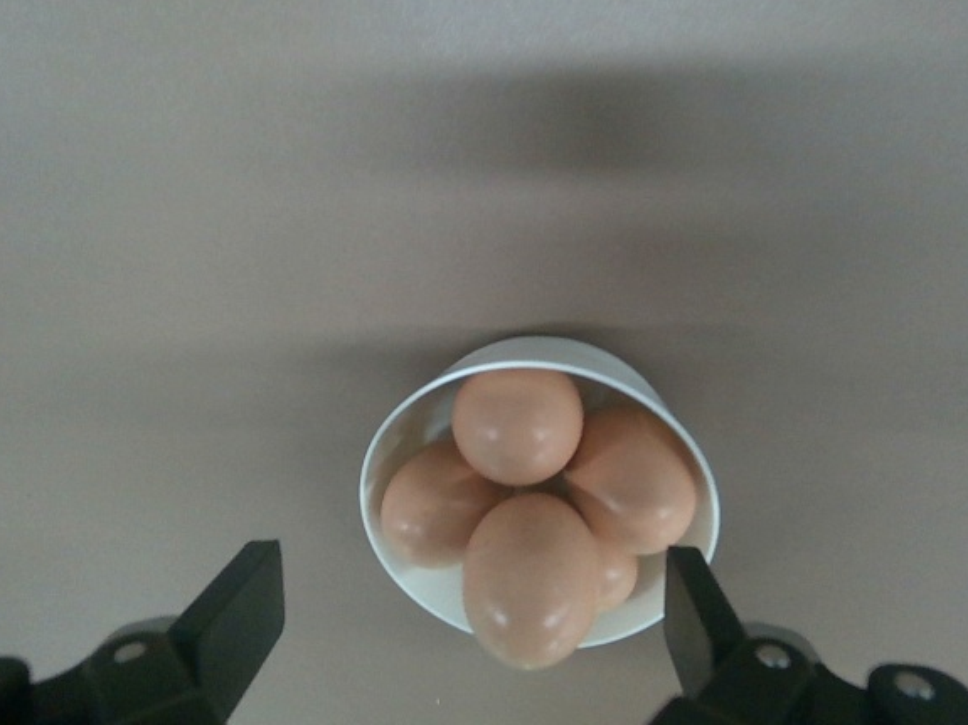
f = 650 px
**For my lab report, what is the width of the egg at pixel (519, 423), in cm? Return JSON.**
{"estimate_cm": 4.1}

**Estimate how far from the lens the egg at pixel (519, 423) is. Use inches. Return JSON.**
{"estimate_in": 7.6}

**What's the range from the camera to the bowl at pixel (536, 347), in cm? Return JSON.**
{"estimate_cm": 22.0}

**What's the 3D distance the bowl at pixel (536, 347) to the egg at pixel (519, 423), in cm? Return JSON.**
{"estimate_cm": 3.4}

